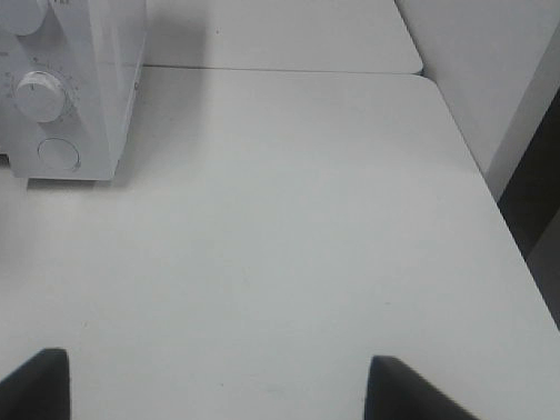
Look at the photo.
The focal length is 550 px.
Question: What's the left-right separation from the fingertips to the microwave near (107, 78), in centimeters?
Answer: Left by 8.6 cm.

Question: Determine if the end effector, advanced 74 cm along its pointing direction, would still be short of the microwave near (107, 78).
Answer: Nope.

